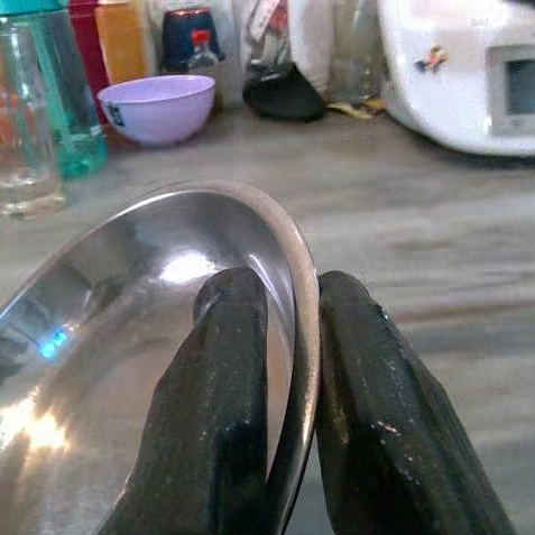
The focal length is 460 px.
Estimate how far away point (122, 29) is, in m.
0.579
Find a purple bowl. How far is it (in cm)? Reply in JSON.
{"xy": [157, 111], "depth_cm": 50.3}
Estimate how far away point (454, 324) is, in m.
0.236
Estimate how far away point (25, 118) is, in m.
0.384
